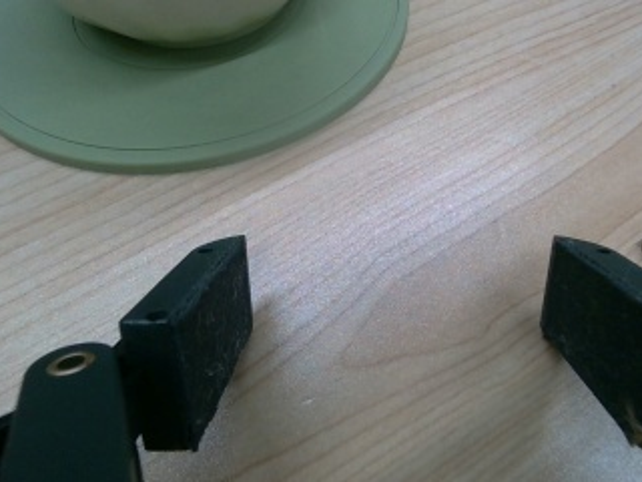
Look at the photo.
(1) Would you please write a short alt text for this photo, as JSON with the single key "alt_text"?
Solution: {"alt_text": "A robot gripper's dark jaws open above a pale wood-grain surface, with a pale rounded object on a round green mat or plate behind."}
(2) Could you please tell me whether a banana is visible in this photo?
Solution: No, there isn't.
(3) Can you measure the green mat near (179, 91) to the spot at (289, 167) (millimeters)?
Solution: 46 mm.
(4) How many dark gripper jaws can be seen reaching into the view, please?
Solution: There are two dark gripper jaws in view.
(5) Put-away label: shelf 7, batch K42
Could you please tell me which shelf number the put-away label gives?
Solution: The label gives shelf 7.
